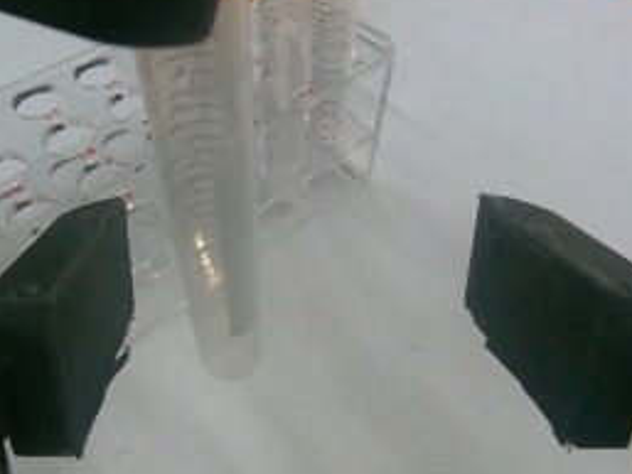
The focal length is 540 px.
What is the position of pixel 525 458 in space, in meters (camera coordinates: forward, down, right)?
(0.184, 0.073, 0.069)

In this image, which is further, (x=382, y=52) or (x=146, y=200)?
(x=382, y=52)

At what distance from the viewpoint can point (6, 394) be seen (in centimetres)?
6.6

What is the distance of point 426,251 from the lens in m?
0.232

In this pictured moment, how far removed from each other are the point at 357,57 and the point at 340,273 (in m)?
0.085

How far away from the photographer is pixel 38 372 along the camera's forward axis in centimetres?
6.7

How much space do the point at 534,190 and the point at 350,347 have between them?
0.119 metres

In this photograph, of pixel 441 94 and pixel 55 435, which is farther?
pixel 441 94

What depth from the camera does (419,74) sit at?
11.91 inches

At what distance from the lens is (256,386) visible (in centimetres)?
19.3

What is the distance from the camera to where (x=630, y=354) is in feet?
0.248

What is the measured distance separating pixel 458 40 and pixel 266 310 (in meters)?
0.210

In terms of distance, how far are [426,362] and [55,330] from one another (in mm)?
158

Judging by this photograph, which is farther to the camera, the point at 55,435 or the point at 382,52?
the point at 382,52

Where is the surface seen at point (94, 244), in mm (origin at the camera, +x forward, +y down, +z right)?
(81, 1, -35)

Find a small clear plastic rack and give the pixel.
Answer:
[23,151]

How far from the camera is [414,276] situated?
8.83 inches

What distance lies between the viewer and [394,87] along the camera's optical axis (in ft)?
0.968
